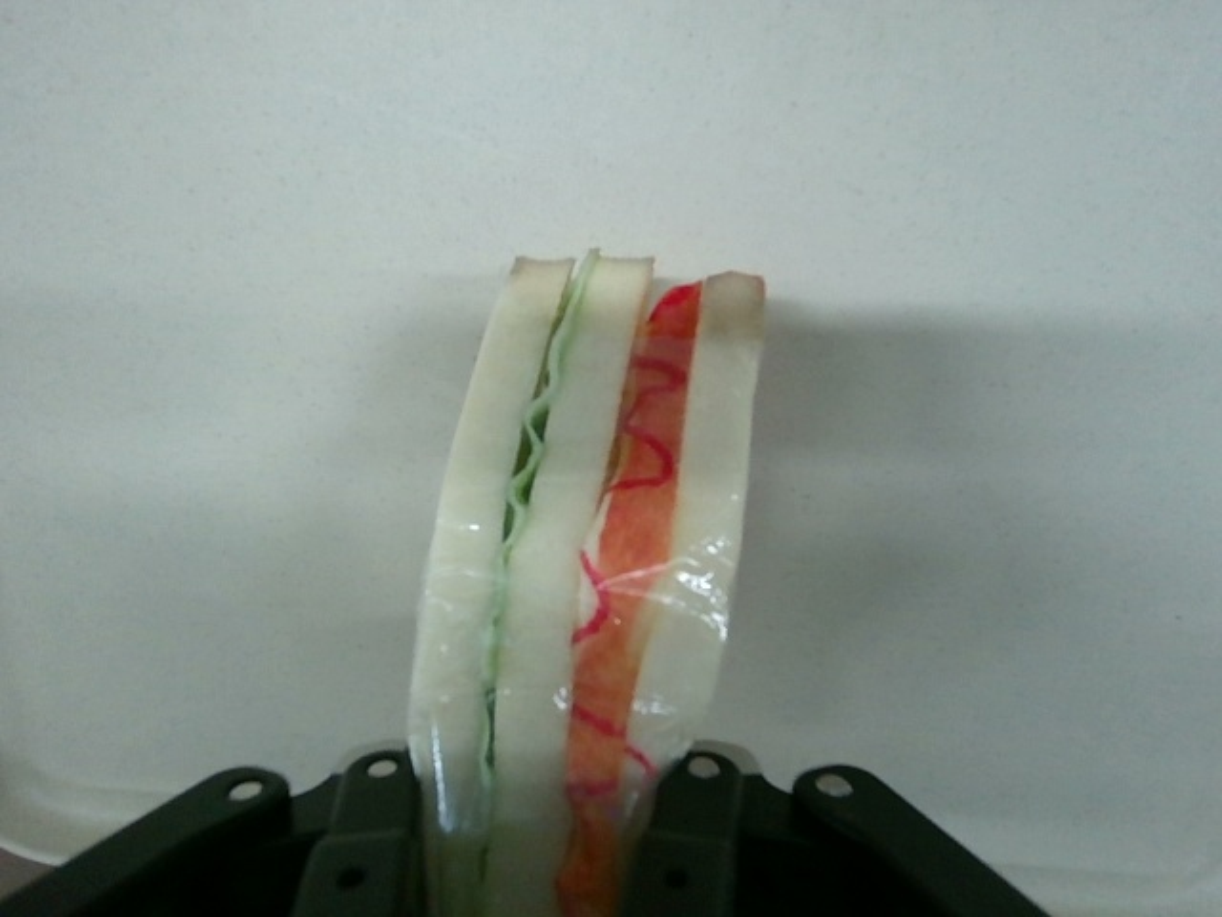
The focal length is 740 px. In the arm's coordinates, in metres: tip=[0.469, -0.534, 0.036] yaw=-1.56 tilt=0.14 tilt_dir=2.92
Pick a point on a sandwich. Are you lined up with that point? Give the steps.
Sandwich: at (583, 595)
Going straight down, the gripper lands at: (573, 630)
Offset right in the image ≈ 0.009 m
Offset up in the image ≈ 0.048 m
Image right, in the arm's axes = (cos(yaw), sin(yaw)) = (cos(-1.56), sin(-1.56)) = (0.011, -1.000)
Image up, in the arm's axes = (-sin(yaw), cos(yaw)) = (1.000, 0.011)
Move = offset right * image right + offset up * image up = 0.009 * (0.011, -1.000) + 0.048 * (1.000, 0.011) = (0.048, -0.008) m
New position = tip + move = (0.469, -0.534) + (0.048, -0.008) = (0.517, -0.542) m
Length of the move = sqrt(0.048^2 + (-0.008)^2) = 0.049 m
Lined up (within 0.02 m)? 0.049 >= 0.02, so no
